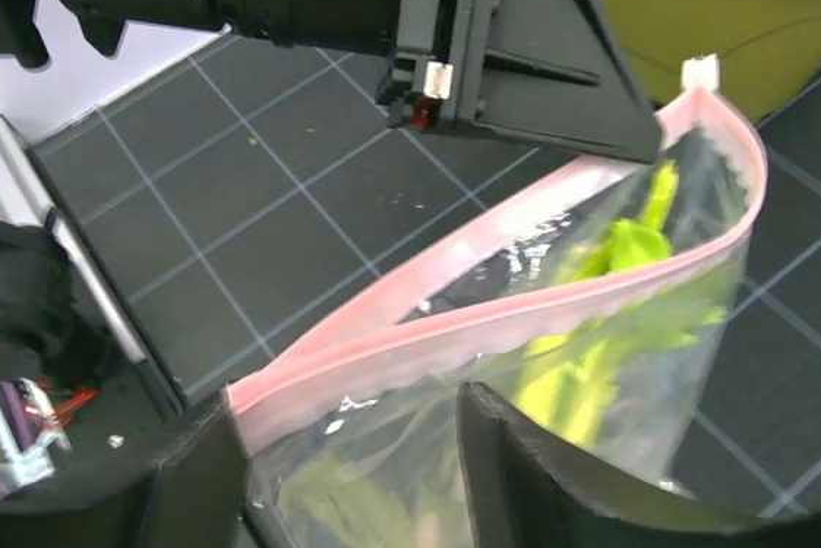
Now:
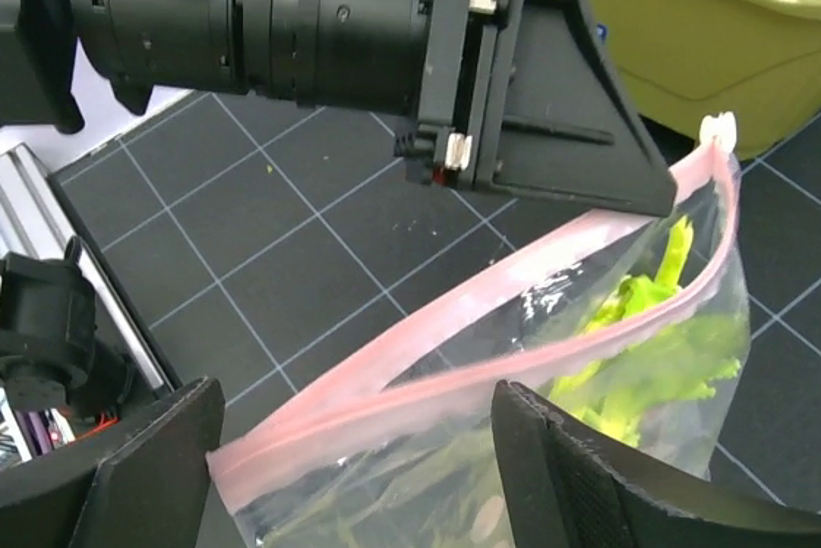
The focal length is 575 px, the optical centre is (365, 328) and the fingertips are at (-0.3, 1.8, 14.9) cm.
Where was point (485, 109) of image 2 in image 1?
[466, 40]
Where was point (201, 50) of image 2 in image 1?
out of view
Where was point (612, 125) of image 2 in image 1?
[598, 65]
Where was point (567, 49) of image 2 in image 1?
out of view
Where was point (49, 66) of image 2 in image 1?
out of view
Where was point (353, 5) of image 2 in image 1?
out of view
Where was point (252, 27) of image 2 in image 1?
out of view
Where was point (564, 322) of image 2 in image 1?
[552, 273]
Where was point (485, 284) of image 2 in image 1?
[472, 235]
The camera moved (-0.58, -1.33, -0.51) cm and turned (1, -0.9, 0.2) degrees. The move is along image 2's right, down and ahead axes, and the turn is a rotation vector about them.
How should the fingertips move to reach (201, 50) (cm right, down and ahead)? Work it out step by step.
Same point in image 1: out of view, so can't triangulate
Estimated depth ≈ 17.2 cm
Right of the camera = (x - centre x) * depth / focal length = (201 - 365) * 17.2 / 575 = -4.9 cm
Down from the camera = (y - centre y) * depth / focal length = (50 - 328) * 17.2 / 575 = -8.3 cm
Offset = (right, down, depth) - fingertips = (-4.9, -8.3, 17.2) - (-0.3, 1.8, 14.9) = (-4.6, -10.1, 2.3) cm
If I closed now, would that point be between the fingertips? no
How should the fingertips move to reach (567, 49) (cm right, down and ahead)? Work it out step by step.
Same point in image 1: out of view, so can't triangulate
Estimated depth ≈ 18.5 cm
Right of the camera ≈ 6.6 cm
Down from the camera ≈ -9.1 cm
Offset = (right, down, depth) - fingertips = (6.6, -9.1, 18.5) - (-0.3, 1.8, 14.9) = (6.9, -10.9, 3.6) cm
If I closed now, would that point be between the fingertips? no
